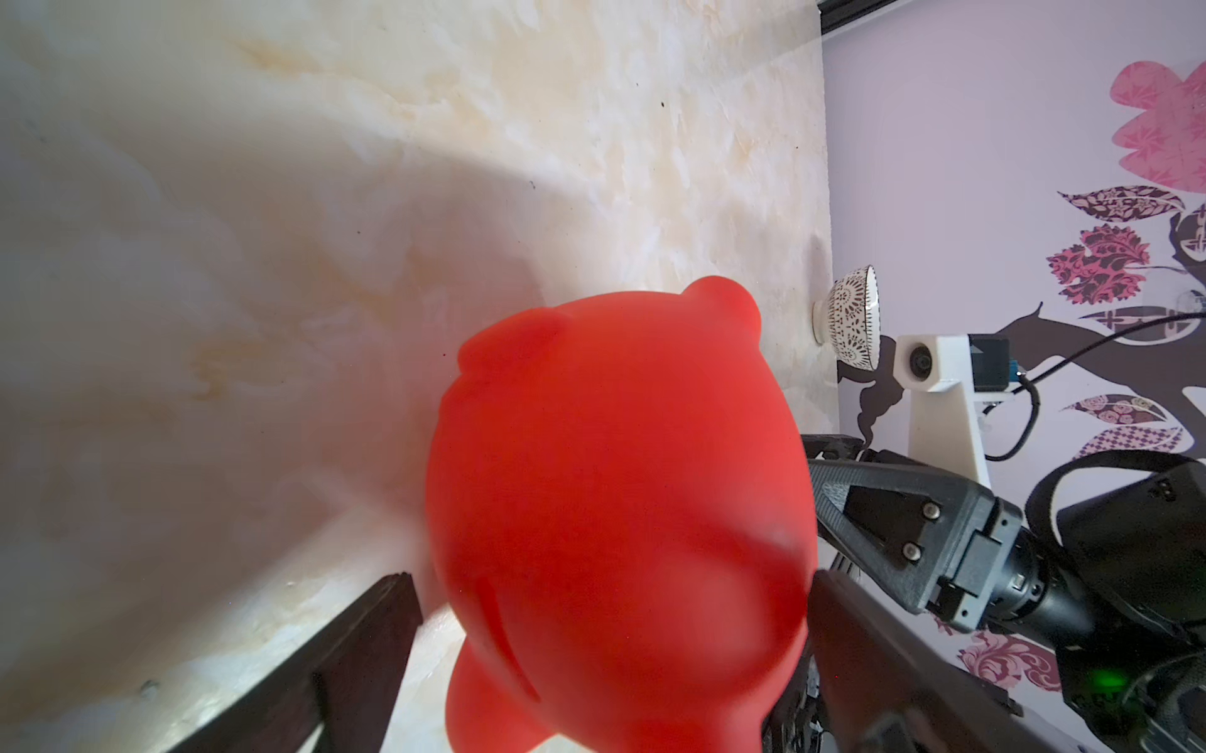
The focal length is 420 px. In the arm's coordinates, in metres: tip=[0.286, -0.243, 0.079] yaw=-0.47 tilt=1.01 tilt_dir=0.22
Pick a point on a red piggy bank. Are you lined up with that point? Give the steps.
Red piggy bank: at (620, 489)
Spot straight below the gripper: (607, 599)
Offset right in the image: about -0.010 m (as if seen from straight overhead; perspective puts the point's pixel right of the landing spot)
Offset up in the image: about 0.025 m
Image right, in the arm's axes = (cos(yaw), sin(yaw)) = (cos(-0.47), sin(-0.47)) = (0.892, -0.453)
Image up, in the arm's axes = (-sin(yaw), cos(yaw)) = (0.453, 0.892)
Move = offset right * image right + offset up * image up = -0.010 * (0.892, -0.453) + 0.025 * (0.453, 0.892) = (0.002, 0.027) m
Target = tip + move = (0.286, -0.243) + (0.002, 0.027) = (0.288, -0.216) m
Distance to move = sqrt(0.002^2 + 0.027^2) = 0.027 m
Lined up (within 0.02 m)? 0.027 >= 0.02, so no
